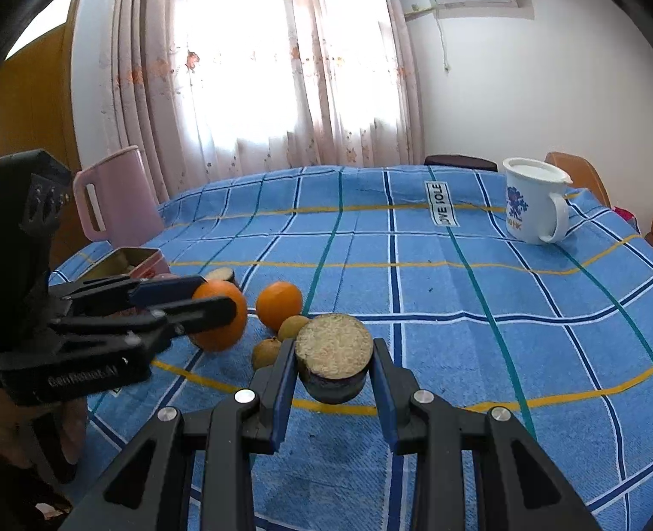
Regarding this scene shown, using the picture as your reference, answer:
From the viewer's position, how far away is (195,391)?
0.15 m

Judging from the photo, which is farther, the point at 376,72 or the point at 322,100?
the point at 376,72

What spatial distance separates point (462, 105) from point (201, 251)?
249.4cm

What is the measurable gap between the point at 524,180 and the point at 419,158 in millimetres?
2254

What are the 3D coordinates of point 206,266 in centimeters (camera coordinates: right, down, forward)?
(-15.4, 0.0, 31.4)

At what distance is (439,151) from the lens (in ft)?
7.23

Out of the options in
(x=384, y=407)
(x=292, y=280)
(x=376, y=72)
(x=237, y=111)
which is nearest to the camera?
(x=384, y=407)

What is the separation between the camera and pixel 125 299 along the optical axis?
0.14 metres

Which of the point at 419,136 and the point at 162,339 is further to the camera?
the point at 419,136

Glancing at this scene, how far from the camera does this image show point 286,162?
1.40 m

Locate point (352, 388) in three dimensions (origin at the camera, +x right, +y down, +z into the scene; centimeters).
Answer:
(1.1, 5.2, 10.4)

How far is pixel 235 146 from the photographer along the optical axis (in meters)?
1.19

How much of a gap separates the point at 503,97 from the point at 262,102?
77.02 inches

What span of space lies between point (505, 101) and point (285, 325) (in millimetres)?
2515

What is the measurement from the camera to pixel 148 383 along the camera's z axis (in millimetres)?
158

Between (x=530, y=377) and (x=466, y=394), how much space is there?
4.8cm

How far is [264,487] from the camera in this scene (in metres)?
0.10

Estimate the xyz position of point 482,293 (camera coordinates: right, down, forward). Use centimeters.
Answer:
(13.6, 2.3, 19.9)

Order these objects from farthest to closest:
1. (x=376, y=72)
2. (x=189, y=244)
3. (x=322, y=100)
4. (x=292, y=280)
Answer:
(x=376, y=72), (x=322, y=100), (x=189, y=244), (x=292, y=280)

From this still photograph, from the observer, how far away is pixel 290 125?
1.35 meters

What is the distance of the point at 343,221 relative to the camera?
0.38 m

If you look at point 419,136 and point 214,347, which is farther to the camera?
point 419,136

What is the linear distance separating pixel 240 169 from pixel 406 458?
4.480 feet
